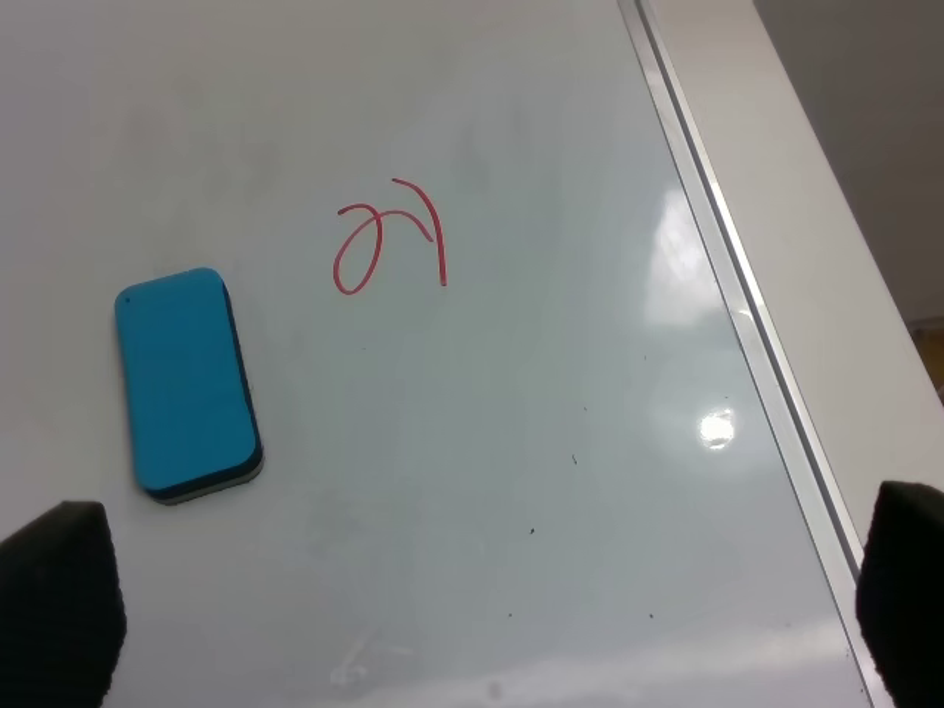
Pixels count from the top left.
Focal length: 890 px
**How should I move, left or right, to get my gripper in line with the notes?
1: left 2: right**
1

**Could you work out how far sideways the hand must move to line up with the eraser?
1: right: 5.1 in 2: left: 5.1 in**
2

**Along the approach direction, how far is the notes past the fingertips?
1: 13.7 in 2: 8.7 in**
1

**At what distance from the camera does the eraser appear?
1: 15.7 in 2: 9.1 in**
1

